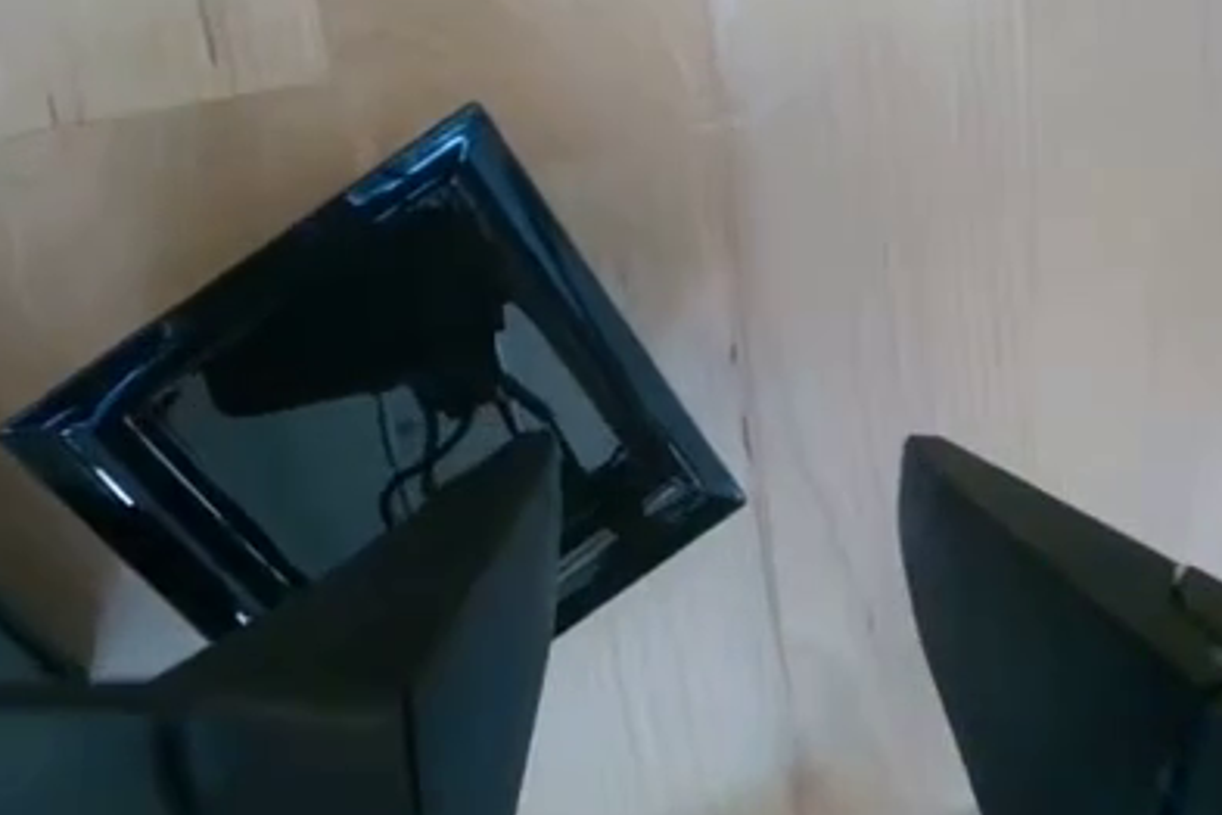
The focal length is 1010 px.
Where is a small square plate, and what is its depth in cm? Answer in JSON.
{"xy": [411, 334], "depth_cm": 10.8}
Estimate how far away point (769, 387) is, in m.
0.124
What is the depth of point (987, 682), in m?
0.086
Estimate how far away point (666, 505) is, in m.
0.120
